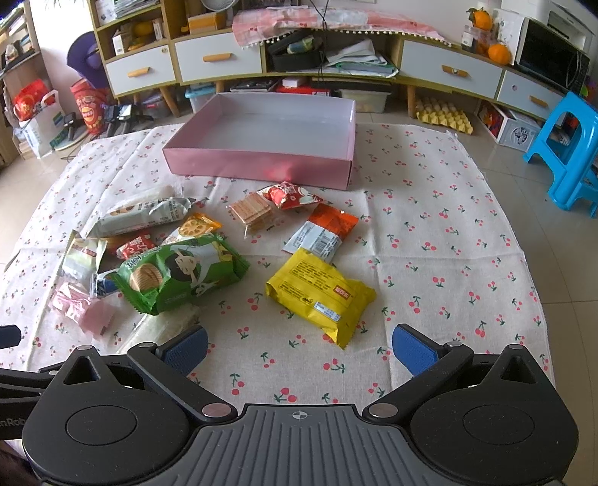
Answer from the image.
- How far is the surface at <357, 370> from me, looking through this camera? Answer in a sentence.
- The distance from the camera to the surface at <357, 370> is 22 cm.
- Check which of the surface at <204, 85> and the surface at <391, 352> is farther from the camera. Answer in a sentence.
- When the surface at <204, 85> and the surface at <391, 352> are compared by camera distance, the farther is the surface at <204, 85>.
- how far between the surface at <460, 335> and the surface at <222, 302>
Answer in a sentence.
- The surface at <460, 335> and the surface at <222, 302> sit about 23 cm from each other.
